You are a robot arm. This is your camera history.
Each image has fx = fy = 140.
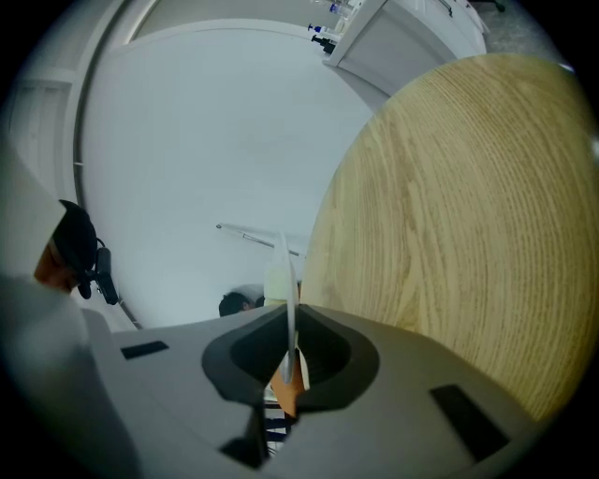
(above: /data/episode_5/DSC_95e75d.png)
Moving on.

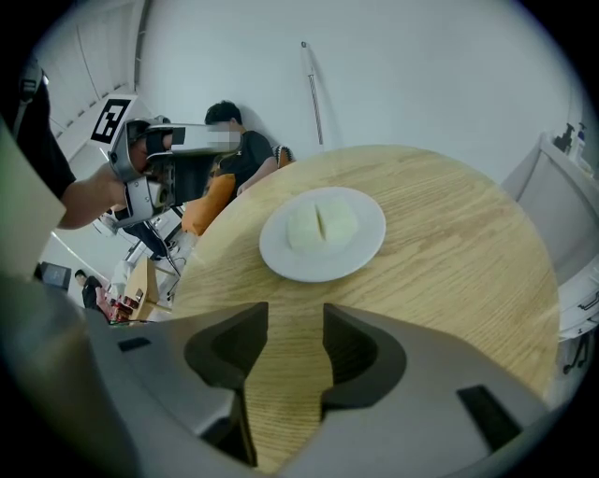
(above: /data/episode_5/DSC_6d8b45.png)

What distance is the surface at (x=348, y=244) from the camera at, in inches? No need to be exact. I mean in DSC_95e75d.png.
About 9 inches
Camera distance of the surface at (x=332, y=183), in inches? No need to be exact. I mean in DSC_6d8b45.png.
About 10 inches
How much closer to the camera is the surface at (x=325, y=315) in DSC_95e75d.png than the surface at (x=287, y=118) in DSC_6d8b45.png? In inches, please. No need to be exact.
22 inches
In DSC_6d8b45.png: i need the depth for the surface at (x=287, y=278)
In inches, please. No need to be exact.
About 6 inches
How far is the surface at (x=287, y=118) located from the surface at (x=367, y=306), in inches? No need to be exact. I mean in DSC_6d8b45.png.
About 35 inches
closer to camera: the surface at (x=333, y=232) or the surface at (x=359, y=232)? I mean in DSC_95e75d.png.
The surface at (x=359, y=232)
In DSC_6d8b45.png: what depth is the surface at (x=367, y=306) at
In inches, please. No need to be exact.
About 4 inches
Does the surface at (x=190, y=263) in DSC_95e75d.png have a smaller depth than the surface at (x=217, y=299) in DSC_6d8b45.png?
No
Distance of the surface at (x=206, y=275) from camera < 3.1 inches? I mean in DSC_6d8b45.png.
No
